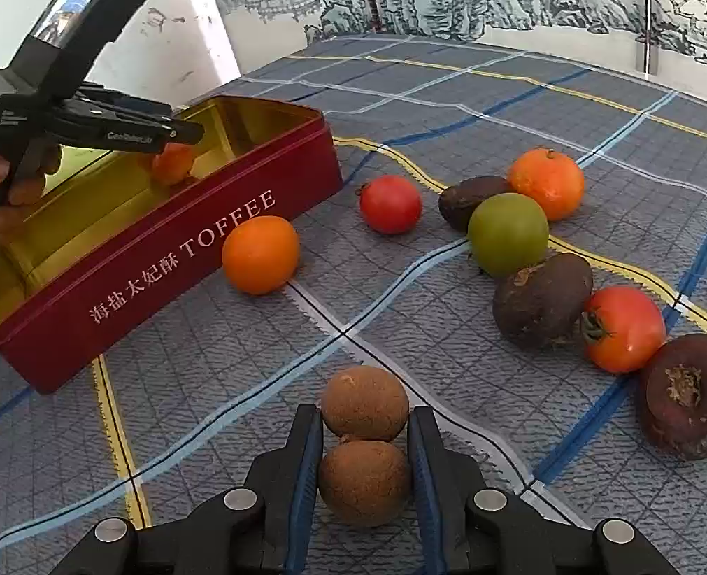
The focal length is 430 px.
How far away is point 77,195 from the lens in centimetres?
30.9

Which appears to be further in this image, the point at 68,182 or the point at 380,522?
the point at 68,182

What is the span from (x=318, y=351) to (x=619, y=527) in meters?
0.136

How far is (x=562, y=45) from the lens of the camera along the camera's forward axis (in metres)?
0.542

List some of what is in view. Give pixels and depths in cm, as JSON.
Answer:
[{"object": "green fruit", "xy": [508, 235], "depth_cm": 16.6}, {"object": "orange", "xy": [261, 254], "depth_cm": 19.4}, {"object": "tin", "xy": [193, 257], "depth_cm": 22.3}, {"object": "red tomato", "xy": [390, 203], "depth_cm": 21.0}, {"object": "tangerine", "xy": [172, 161], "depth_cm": 31.1}, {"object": "brown kiwi", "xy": [364, 481], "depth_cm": 9.7}]

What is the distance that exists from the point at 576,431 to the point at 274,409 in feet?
0.366

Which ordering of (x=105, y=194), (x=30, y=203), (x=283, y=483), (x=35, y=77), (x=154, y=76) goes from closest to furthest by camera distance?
1. (x=283, y=483)
2. (x=35, y=77)
3. (x=30, y=203)
4. (x=105, y=194)
5. (x=154, y=76)

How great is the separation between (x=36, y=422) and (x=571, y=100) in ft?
1.533

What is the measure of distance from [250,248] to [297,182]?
7.2 cm

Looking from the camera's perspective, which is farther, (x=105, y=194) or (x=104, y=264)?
(x=105, y=194)

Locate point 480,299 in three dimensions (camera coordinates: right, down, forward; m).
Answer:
(0.054, 0.005, 0.180)

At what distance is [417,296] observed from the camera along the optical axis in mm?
188

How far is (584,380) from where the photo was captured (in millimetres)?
139

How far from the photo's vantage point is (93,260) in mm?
184

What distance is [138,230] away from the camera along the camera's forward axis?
0.640 feet

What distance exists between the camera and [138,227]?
0.195m

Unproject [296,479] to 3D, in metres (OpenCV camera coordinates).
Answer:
(-0.012, 0.039, 0.081)

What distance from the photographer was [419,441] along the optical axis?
9.8cm
